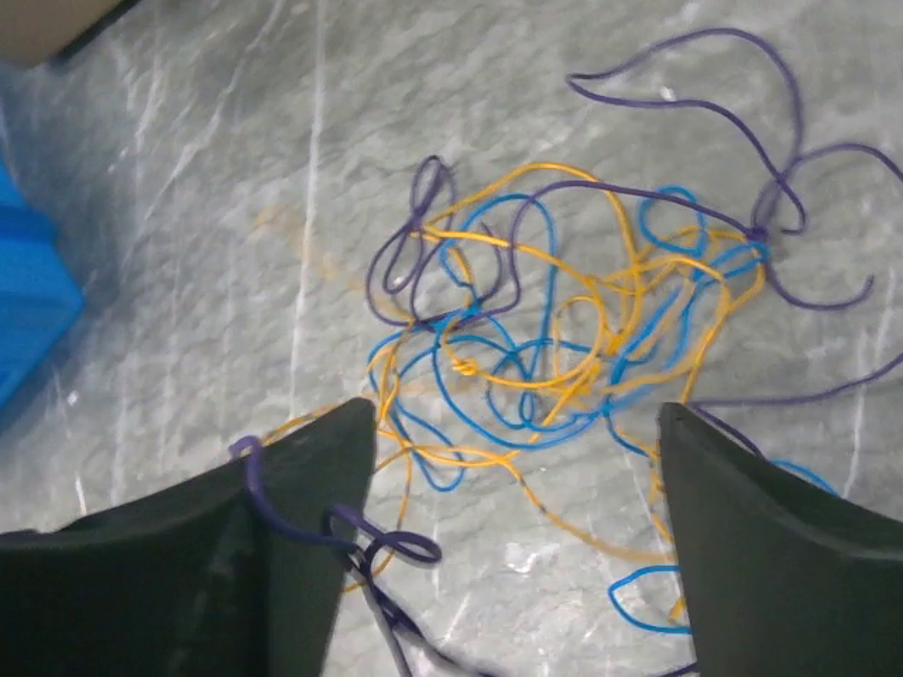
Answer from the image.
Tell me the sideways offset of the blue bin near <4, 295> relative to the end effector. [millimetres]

It comes to 229 millimetres left.

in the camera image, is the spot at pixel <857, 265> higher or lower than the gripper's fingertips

In the camera image, the spot at pixel <857, 265> appears higher than the gripper's fingertips.

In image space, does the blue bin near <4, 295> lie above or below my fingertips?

The blue bin near <4, 295> appears above the fingertips in the photo.

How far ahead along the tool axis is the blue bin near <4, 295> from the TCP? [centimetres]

Approx. 10.2 centimetres.

